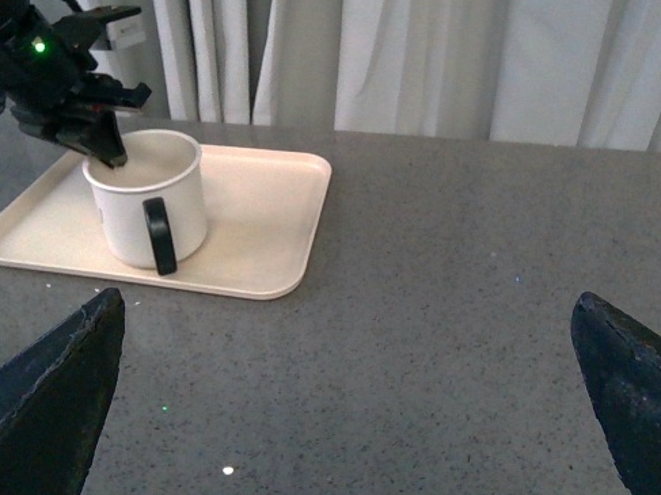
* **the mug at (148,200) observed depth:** 41.2 centimeters
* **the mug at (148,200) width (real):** 8.3 centimeters
